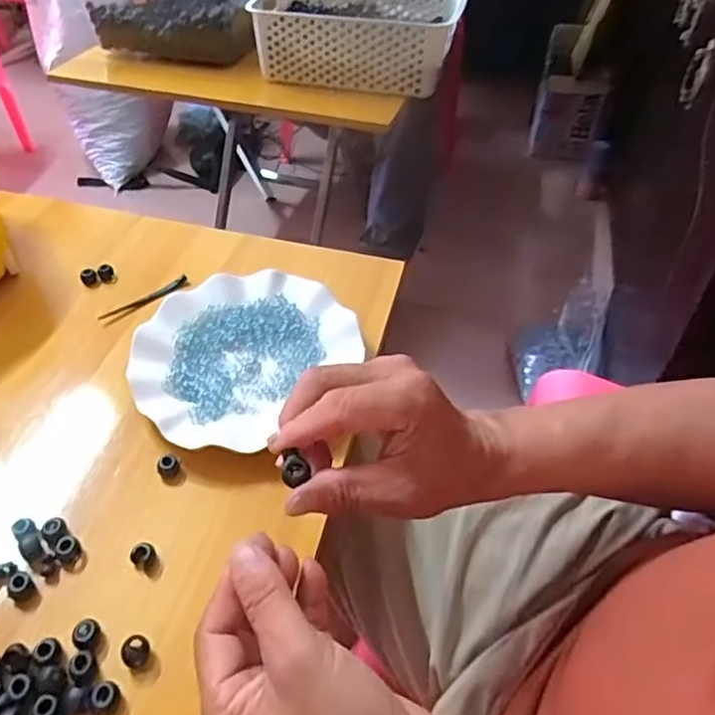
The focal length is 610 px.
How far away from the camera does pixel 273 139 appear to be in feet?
5.708

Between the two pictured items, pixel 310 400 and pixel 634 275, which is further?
pixel 634 275

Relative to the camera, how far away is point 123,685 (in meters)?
0.353

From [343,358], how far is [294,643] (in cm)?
25.8

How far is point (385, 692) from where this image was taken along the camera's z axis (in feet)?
0.905

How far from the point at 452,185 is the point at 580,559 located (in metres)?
1.257

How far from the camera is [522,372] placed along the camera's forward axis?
44.79 inches

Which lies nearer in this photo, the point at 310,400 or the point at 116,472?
the point at 310,400

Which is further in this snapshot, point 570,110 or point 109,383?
point 570,110

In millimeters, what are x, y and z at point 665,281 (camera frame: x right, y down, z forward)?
(567, -152, 1211)

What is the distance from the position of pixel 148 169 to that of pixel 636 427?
4.999 feet

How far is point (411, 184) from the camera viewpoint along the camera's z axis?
153.6 cm

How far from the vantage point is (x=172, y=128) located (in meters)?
1.750

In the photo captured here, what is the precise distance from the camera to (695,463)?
1.327ft

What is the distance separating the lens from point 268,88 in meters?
0.904

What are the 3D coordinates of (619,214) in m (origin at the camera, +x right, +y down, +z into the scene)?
(0.677, -0.388, 1.661)

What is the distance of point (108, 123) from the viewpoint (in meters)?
1.552

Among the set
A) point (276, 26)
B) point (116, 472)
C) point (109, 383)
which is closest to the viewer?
point (116, 472)

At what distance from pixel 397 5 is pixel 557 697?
964 millimetres

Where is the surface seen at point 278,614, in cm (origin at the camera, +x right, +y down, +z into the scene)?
(-3.6, 10.8, 28.2)

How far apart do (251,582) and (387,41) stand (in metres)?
0.760

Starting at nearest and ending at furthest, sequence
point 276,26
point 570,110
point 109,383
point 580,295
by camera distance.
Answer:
point 109,383
point 276,26
point 580,295
point 570,110

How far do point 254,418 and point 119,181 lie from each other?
138.1cm
